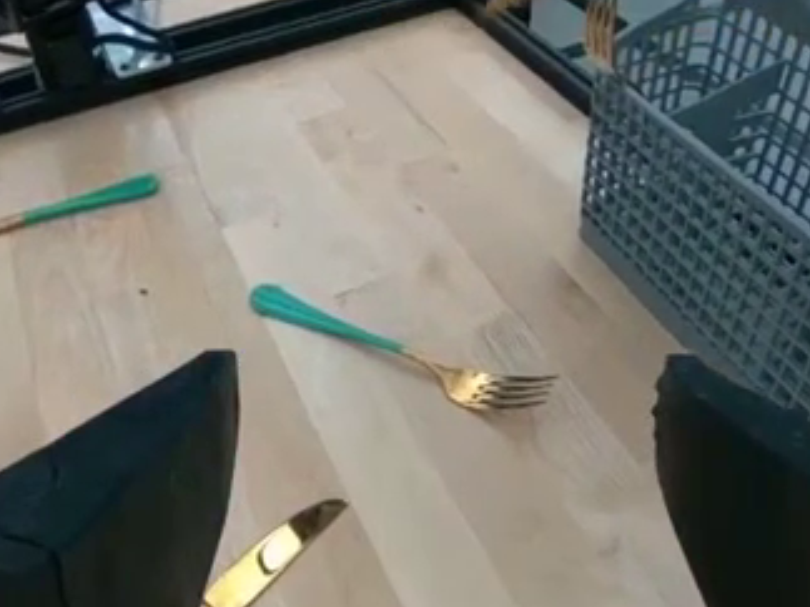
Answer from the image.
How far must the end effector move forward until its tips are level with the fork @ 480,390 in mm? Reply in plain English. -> 297 millimeters in the pointing direction.
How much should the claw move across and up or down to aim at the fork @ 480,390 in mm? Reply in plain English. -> Approximately 48 millimeters to the right and 178 millimeters down.
